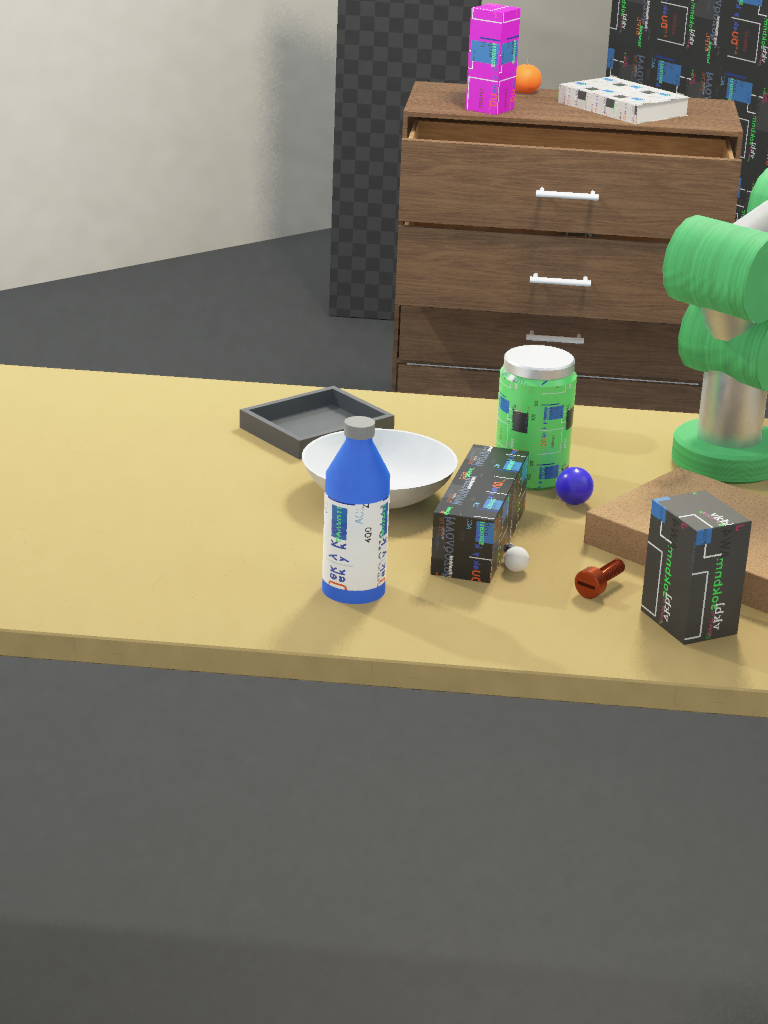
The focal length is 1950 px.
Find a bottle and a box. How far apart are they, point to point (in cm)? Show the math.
Bottle: pixel (356, 518), depth ≈ 191.0 cm
Box: pixel (695, 566), depth ≈ 186.3 cm
Gap in the image plane ≈ 32.7 cm
Depth gap = 191.0 − 186.3 = 4.7 cm
Distance = √(gap in the image plane² + depth gap²) = √(32.7² + 4.7²) = 33.0 cm
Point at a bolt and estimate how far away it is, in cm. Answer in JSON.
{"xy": [597, 578], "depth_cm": 196.6}
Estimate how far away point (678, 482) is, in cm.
216.7
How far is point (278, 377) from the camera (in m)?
4.740
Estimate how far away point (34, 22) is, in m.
5.045
